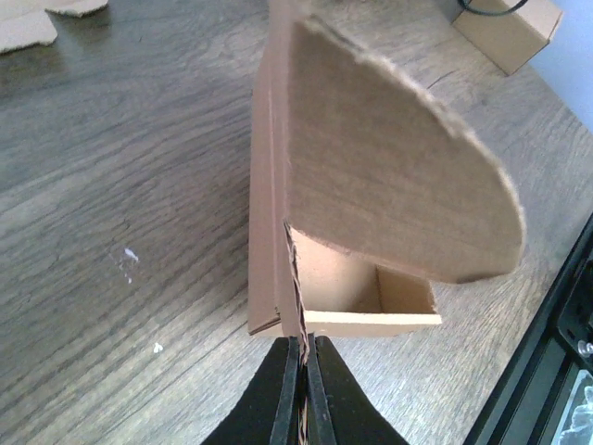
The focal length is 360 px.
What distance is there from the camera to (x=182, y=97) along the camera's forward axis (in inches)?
11.88

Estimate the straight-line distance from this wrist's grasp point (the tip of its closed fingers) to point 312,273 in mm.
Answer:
129

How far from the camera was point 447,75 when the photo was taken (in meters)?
0.455

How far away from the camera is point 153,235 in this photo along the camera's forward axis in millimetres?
251

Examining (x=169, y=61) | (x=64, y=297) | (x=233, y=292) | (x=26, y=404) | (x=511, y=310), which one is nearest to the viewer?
(x=26, y=404)

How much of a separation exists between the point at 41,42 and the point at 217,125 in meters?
0.133

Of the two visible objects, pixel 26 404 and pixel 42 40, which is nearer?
pixel 26 404

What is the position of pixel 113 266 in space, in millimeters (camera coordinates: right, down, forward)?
(-121, 26, 234)

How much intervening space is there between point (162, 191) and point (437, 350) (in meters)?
0.253

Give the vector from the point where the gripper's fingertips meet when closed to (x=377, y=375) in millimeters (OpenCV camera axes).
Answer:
(57, 78, 177)

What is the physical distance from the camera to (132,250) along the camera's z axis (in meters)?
0.242

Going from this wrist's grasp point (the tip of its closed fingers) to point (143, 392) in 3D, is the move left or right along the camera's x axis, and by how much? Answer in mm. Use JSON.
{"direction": "left", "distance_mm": 94}

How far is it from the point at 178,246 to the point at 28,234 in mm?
90

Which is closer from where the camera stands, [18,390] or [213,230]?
[18,390]

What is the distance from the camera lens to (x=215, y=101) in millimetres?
312

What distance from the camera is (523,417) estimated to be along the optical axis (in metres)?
0.302

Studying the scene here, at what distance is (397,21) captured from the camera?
460 millimetres

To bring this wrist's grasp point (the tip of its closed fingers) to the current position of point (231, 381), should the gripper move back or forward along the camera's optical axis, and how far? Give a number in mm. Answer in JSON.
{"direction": "forward", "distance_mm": 139}

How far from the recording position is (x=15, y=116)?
247 millimetres

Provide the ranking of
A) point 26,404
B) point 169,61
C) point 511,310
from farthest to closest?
point 511,310, point 169,61, point 26,404

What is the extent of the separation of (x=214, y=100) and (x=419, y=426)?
1.011 ft

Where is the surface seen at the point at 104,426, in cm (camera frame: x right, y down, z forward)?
(-11.0, 11.3, 20.1)

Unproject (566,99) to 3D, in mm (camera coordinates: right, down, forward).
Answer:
(420, -199, 566)

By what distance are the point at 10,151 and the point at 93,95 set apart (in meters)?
0.071

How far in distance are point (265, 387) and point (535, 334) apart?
0.369m

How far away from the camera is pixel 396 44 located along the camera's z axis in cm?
44.1
